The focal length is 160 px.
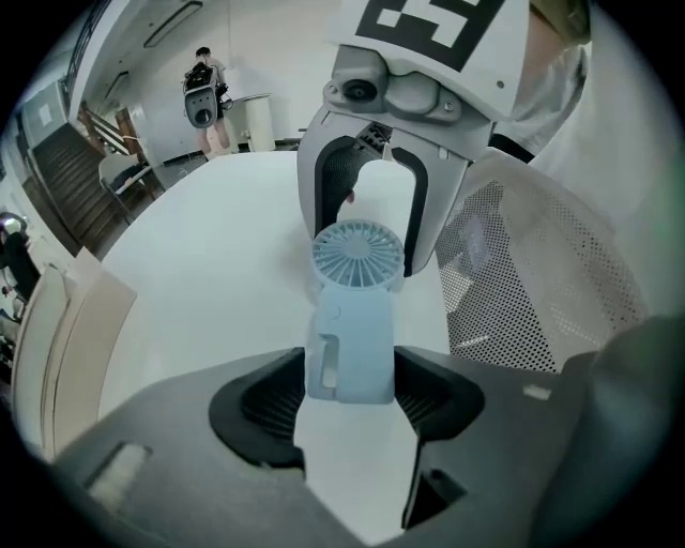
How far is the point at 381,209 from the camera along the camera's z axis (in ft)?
0.730

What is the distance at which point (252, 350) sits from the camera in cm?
10.6

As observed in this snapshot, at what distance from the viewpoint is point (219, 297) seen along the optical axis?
128 millimetres

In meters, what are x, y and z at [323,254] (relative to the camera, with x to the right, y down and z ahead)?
(-0.016, -0.011, 0.122)

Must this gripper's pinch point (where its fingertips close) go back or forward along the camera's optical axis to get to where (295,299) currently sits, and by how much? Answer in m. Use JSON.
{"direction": "forward", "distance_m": 0.025}

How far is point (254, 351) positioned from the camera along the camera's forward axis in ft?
0.348

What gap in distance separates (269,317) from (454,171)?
0.172 m

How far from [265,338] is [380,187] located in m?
0.272

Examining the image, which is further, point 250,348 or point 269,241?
point 269,241

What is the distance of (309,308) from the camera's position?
132 millimetres

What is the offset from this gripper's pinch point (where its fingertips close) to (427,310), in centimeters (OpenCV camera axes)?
(6.9, -1.4, 2.7)

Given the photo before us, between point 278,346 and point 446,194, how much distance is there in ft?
0.527

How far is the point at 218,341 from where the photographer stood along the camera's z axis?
0.345 feet

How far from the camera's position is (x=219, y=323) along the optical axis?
11.4 centimetres

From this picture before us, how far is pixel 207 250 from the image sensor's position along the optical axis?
15.8 cm

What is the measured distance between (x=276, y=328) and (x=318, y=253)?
69 mm

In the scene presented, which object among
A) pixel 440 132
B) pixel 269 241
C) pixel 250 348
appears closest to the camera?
pixel 440 132

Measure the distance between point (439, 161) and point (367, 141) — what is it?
6.3 cm

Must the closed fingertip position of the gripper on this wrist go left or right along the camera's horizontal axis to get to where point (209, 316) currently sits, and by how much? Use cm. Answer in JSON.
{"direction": "left", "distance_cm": 12.9}

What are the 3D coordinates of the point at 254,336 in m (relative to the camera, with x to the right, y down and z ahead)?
(-0.072, 0.054, 0.113)

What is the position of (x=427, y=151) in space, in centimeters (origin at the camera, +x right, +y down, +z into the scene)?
(5.3, -7.5, 8.2)

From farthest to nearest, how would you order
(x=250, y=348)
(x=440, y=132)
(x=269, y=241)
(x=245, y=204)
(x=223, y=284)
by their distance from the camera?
(x=245, y=204), (x=269, y=241), (x=223, y=284), (x=250, y=348), (x=440, y=132)

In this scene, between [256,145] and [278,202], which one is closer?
[278,202]

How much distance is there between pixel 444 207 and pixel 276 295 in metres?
0.149

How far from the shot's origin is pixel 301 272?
0.152 meters

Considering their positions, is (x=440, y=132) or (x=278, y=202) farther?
(x=278, y=202)

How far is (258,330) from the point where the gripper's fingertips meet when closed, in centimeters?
7.8
